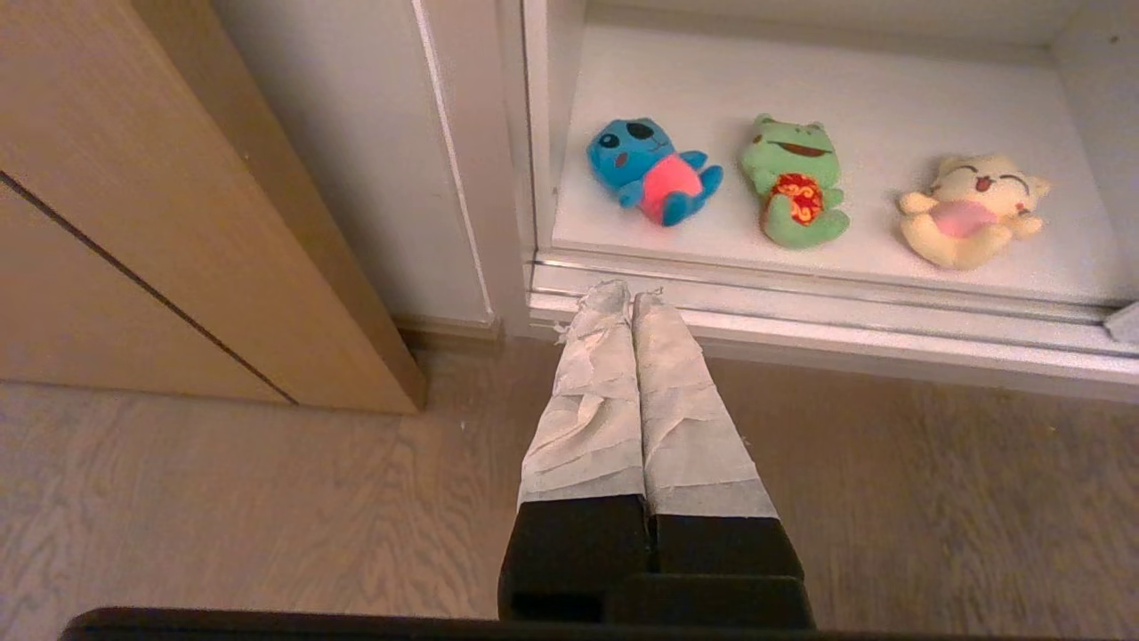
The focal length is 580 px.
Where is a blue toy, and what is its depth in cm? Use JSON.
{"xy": [654, 181], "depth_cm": 74.4}
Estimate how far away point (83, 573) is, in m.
0.673
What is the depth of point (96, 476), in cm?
71.8
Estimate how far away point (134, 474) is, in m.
0.721
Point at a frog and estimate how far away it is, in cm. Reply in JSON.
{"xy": [788, 158], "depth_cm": 75.8}
